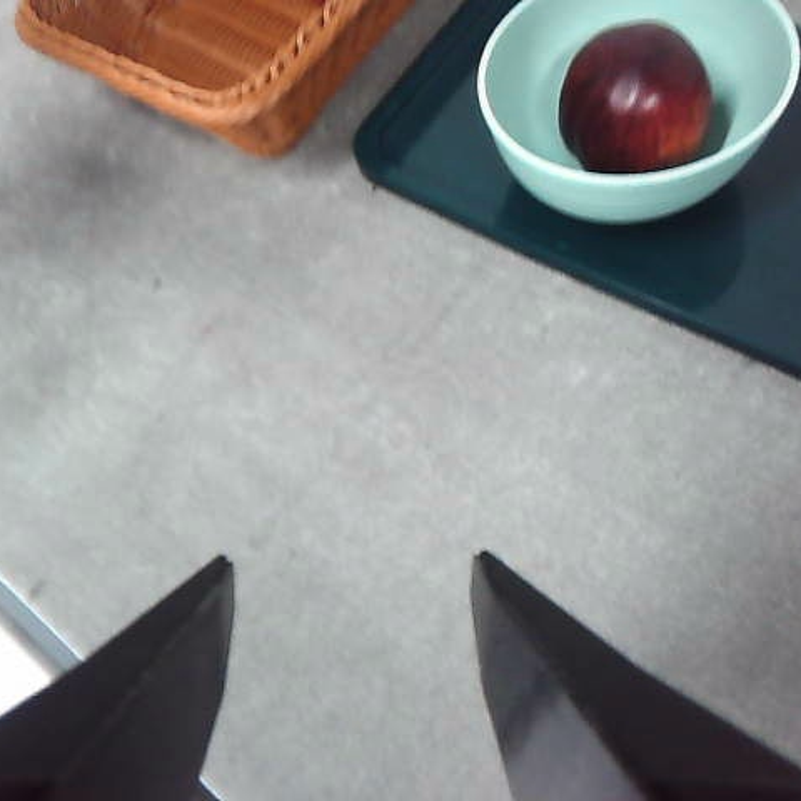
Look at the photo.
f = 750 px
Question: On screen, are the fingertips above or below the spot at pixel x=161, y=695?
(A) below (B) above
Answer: B

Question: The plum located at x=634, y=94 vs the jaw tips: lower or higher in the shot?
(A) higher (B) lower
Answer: A

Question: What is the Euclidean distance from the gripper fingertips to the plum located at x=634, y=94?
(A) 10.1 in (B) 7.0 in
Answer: A

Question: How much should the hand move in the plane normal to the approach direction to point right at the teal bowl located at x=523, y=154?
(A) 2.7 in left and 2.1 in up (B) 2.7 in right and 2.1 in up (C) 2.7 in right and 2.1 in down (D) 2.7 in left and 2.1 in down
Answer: B

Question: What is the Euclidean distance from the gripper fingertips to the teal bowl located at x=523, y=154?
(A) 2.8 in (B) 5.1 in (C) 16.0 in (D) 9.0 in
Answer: D

